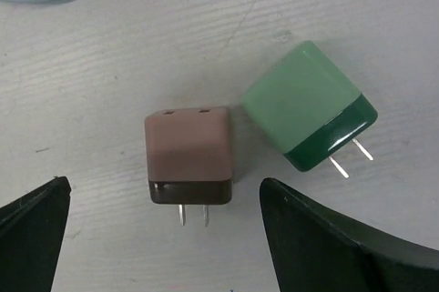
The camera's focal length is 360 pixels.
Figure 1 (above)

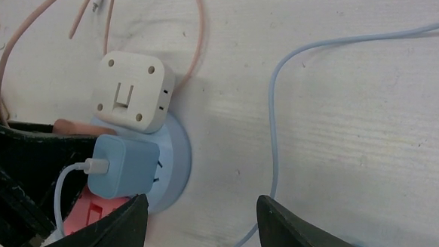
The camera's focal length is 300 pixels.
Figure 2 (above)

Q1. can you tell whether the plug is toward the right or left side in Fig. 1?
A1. right

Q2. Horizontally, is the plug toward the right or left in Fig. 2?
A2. left

